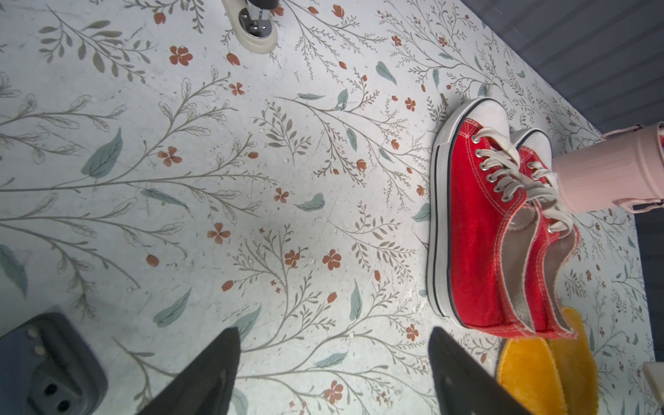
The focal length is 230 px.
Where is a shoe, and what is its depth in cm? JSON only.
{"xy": [485, 222], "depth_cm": 21.3}
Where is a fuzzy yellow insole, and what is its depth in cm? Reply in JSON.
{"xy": [529, 378], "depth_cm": 27.4}
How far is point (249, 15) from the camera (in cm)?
20.3
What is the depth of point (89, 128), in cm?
15.3
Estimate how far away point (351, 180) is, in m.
0.227
